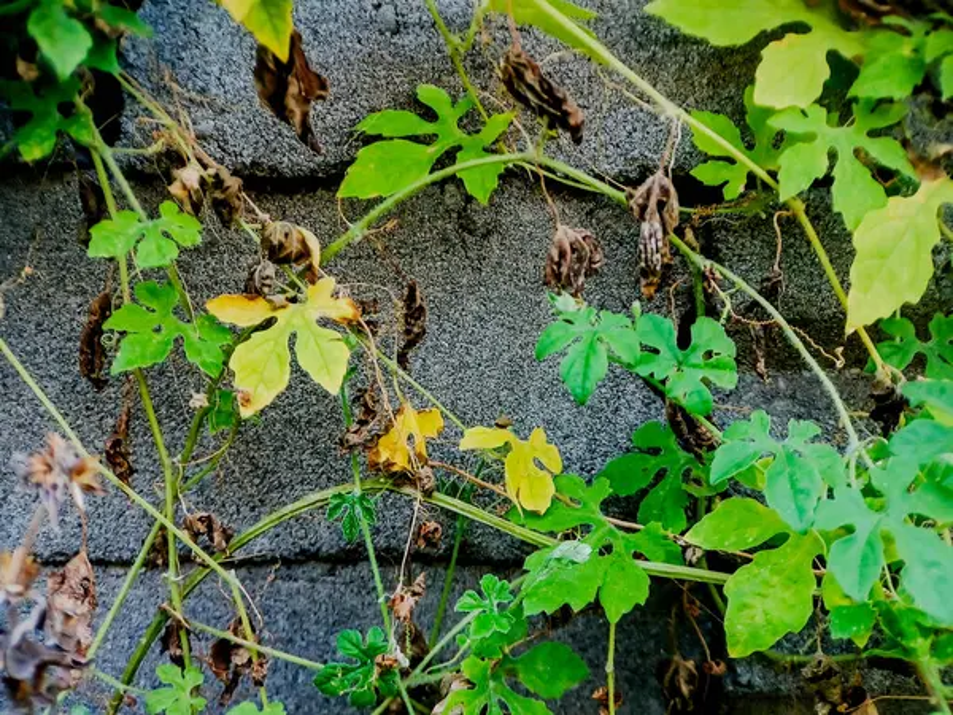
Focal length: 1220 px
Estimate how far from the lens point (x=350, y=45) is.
67.3 cm
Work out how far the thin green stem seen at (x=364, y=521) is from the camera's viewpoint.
62.1 cm
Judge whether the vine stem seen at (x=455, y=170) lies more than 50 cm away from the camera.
yes
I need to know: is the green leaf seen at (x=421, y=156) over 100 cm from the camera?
no
